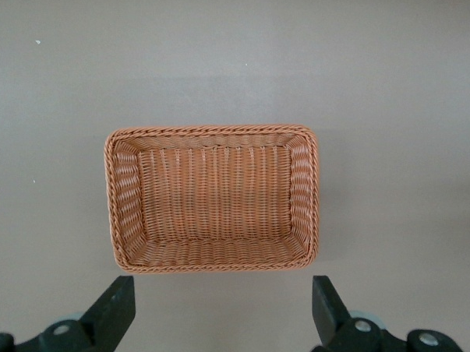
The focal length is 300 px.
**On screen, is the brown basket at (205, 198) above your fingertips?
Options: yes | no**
yes

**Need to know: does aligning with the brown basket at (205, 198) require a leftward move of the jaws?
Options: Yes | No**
Yes

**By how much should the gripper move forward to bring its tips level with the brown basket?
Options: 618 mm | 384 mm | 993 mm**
384 mm

